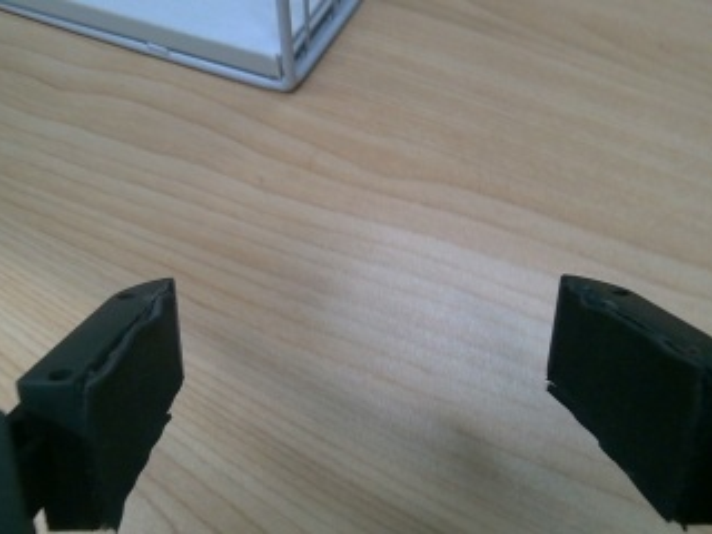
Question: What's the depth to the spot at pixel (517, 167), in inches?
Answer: 6.7 inches

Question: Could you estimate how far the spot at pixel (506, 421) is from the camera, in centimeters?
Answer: 12.7 centimeters

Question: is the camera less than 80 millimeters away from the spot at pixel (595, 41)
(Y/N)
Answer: N

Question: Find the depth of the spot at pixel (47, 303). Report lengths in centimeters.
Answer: 13.6 centimeters

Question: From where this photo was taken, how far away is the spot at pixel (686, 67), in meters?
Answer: 0.199 meters

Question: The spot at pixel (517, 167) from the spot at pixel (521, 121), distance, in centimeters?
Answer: 2.3 centimeters

